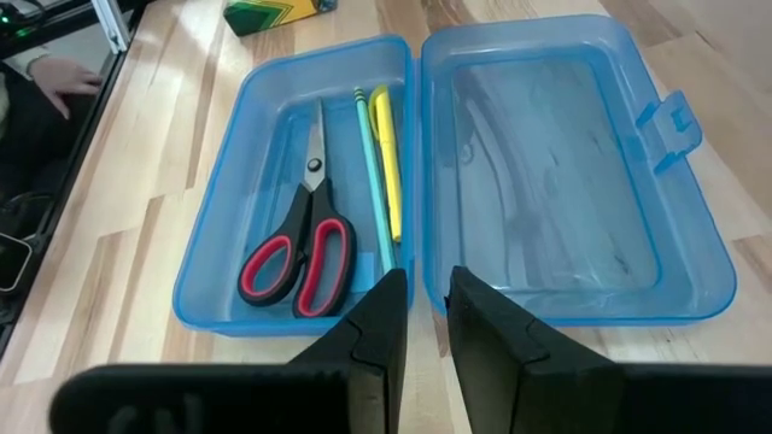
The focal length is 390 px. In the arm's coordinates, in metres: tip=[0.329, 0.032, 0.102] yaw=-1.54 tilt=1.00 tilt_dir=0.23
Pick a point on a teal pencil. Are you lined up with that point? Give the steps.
Teal pencil: at (370, 169)
Going straight down, the gripper lands at: (470, 376)
Offset right in the picture ~ -0.049 m
Offset up in the picture ~ 0.134 m
Picture right, in the arm's axes = (cos(yaw), sin(yaw)) = (cos(-1.54), sin(-1.54)) = (0.031, -1.000)
Picture up, in the arm's axes = (-sin(yaw), cos(yaw)) = (1.000, 0.031)
Move = offset right * picture right + offset up * picture up = -0.049 * (0.031, -1.000) + 0.134 * (1.000, 0.031) = (0.132, 0.053) m
Goal = tip + move = (0.329, 0.032) + (0.132, 0.053) = (0.461, 0.085) m
Distance to move = sqrt(0.132**2 + 0.053**2) = 0.142 m
Lined up (within 0.02 m)? 0.142 >= 0.02, so no
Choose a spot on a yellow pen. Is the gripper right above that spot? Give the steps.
Yellow pen: at (385, 133)
Going straight down, the gripper lands at: (470, 376)
Offset right in the picture ~ -0.038 m
Offset up in the picture ~ 0.161 m
Picture right, in the arm's axes = (cos(yaw), sin(yaw)) = (cos(-1.54), sin(-1.54)) = (0.031, -1.000)
Picture up, in the arm's axes = (-sin(yaw), cos(yaw)) = (1.000, 0.031)
Move = offset right * picture right + offset up * picture up = -0.038 * (0.031, -1.000) + 0.161 * (1.000, 0.031) = (0.160, 0.043) m
Goal = tip + move = (0.329, 0.032) + (0.160, 0.043) = (0.489, 0.075) m
Distance to move = sqrt(0.160**2 + 0.043**2) = 0.166 m
Lined up (within 0.02 m)? 0.166 >= 0.02, so no
